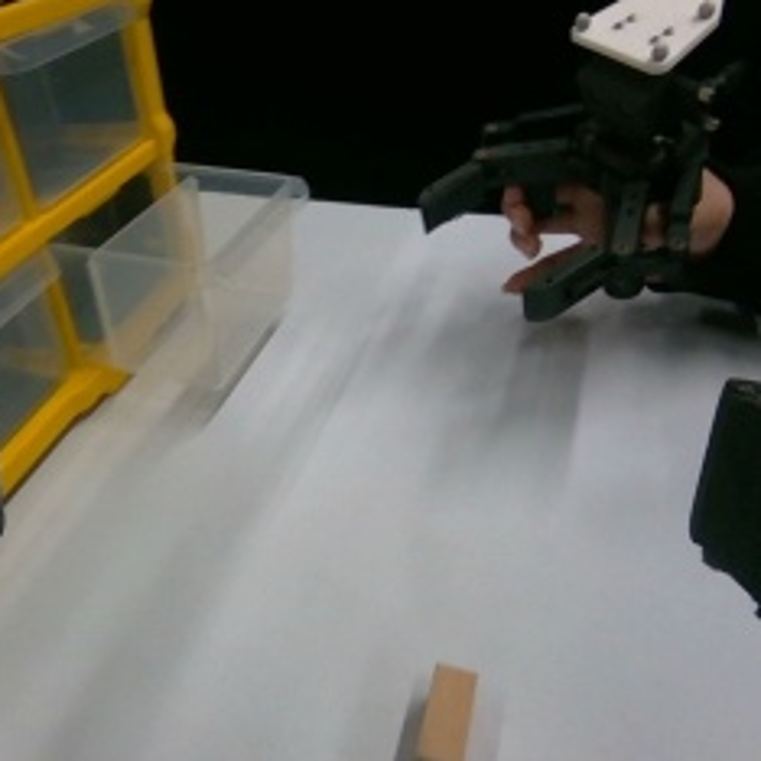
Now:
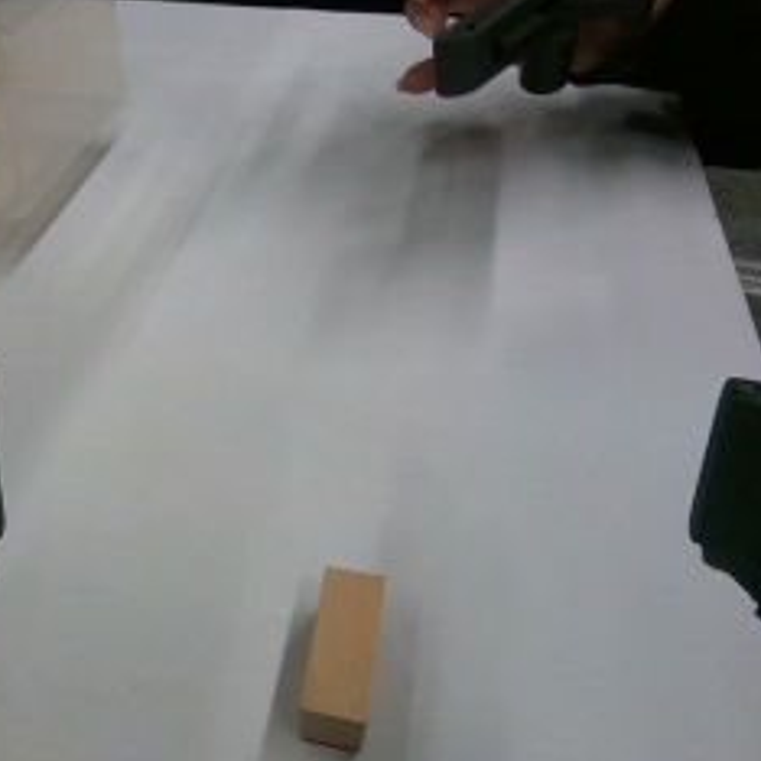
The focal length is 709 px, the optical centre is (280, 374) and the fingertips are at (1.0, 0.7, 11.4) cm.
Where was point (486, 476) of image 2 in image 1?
[562, 604]
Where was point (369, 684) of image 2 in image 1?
[464, 751]
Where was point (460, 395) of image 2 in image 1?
[543, 539]
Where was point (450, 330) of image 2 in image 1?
[537, 486]
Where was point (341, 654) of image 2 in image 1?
[444, 727]
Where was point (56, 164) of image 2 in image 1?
[241, 347]
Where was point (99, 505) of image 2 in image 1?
[268, 609]
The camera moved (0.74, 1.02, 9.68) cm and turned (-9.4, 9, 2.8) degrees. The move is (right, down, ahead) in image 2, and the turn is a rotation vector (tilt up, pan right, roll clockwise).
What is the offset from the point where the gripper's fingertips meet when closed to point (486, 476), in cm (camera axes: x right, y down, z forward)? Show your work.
Same point in image 1: (562, 604)
Lens distortion: small
Without the rotation = (562, 604) rotated by (9.4, -9, -2.8) degrees = (439, 463)
Parallax in x = 439 − 486 = -47 px
Pixels from centre = 439 − 280 = 159 px
Depth = (focal length × move right − pixels from centre × move ahead) ÷ parallax = (709 × 0.74 − 159 × 9.68) ÷ (-47) = (524.66 − 1539.12) ÷ (-47) = -1014.46 ÷ (-47) = 21.6 cm
Right of the camera = (x − centre x) × depth ÷ focal length = (486 − 280) × 21.6 ÷ 709 = 6.3 cm
Down from the camera = (y − centre y) × depth ÷ focal length = (476 − 374) × 21.6 ÷ 709 = 3.1 cm
Offset = (right, down, depth) − fingertips = (6.3, 3.1, 21.6) − (1.0, 0.7, 11.4) = (5.3, 2.4, 10.2) cm
Would closing now pinch that exact spot? no
